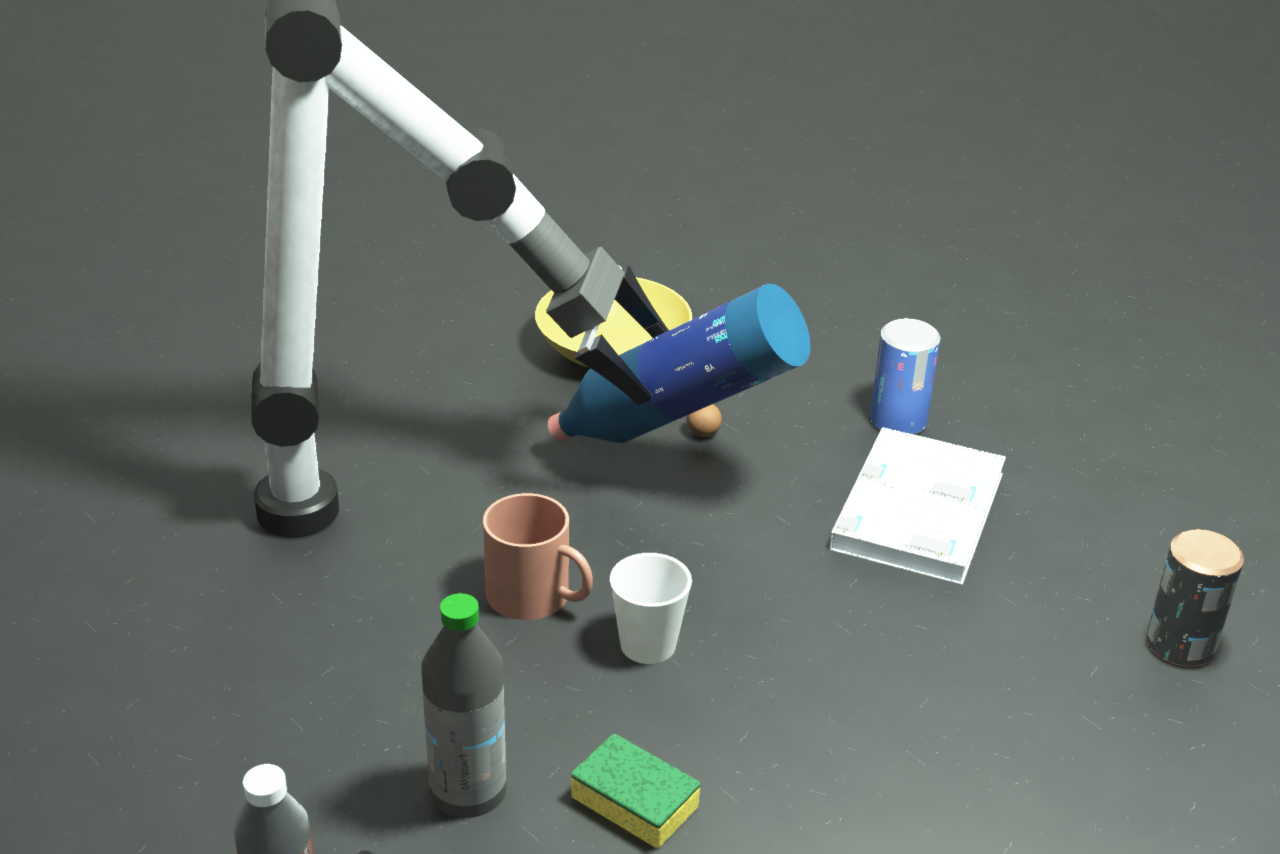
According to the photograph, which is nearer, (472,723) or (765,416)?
(472,723)

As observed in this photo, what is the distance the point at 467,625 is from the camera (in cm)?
130.3

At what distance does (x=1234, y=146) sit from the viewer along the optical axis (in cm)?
254.2

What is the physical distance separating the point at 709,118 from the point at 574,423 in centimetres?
95.8

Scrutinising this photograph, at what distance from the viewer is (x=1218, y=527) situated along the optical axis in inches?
69.24

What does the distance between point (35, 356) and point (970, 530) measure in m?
1.114

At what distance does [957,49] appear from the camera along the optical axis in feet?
9.293

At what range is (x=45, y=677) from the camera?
1.526 m

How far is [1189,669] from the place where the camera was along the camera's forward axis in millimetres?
1577

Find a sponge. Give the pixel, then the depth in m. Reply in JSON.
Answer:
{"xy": [635, 790], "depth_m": 1.391}

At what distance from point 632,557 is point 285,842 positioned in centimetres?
46.1

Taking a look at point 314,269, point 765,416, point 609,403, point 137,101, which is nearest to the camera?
point 314,269

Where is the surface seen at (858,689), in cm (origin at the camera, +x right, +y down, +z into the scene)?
(20.5, 24.6, 154.2)

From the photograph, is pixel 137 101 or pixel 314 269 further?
pixel 137 101

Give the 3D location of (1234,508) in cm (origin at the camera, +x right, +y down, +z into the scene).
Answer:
(64.6, 8.9, 178.7)

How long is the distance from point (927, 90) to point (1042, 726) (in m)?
1.440

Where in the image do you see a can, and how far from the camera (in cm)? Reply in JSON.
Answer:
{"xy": [904, 376], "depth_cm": 183.0}

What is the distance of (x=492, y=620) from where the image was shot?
1.607 m

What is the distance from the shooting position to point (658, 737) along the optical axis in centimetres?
148.5
